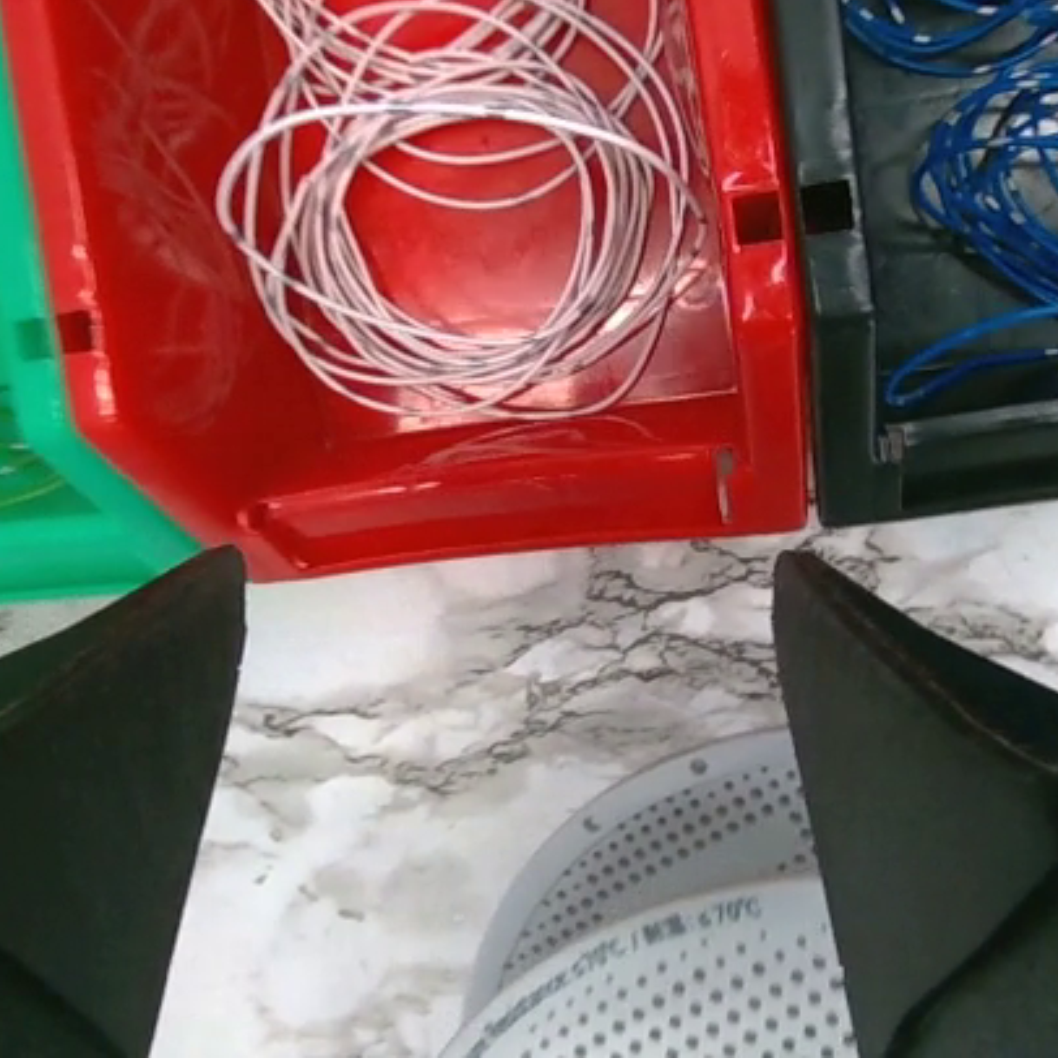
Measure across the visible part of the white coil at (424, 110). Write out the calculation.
Actual size: about 8.9 cm
Edges: (262, 118), (674, 99)
Size in pixels = sqrt((674 - 262)^2 + (118 - 99)^2) = 412 px
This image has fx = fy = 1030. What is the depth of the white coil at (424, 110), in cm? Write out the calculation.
Depth = focal length * actual size / size in pixels = 1030 * 8.9 / 412 = 22.2 cm
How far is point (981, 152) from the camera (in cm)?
20.5
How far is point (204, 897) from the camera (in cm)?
27.2
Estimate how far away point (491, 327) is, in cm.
22.9
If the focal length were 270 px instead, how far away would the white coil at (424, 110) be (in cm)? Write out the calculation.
Depth = focal length * actual size / size in pixels = 270 * 8.9 / 412 = 5.8 cm
